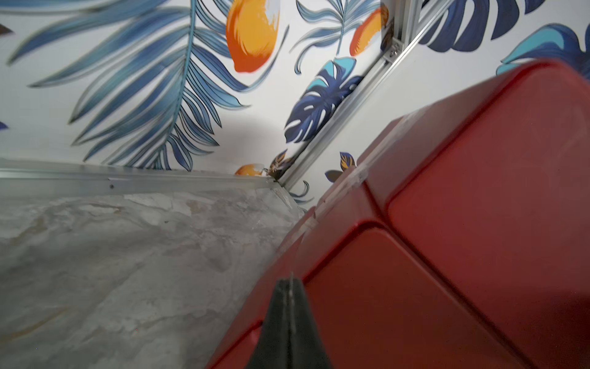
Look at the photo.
<question>0.05m: is point (311, 277) farther than that from the camera? (yes/no)</question>
<answer>yes</answer>
<question>Farther one, point (103, 80) or point (241, 149)?</question>
<answer>point (241, 149)</answer>
<question>Quick one: depth of point (46, 53)? (Unit: meters) Just the number.</question>
<answer>0.134</answer>
<question>I'm trying to tell which is farther from the camera, point (117, 173) or point (117, 235).</question>
<answer>point (117, 173)</answer>
<question>From the camera, how far is point (108, 77)? (Unit: meters) Just the number.</question>
<answer>0.164</answer>
<question>What is the distance between point (117, 173) and point (311, 277), measured point to point? (Unit: meters) Just the number.</question>
<answer>0.213</answer>
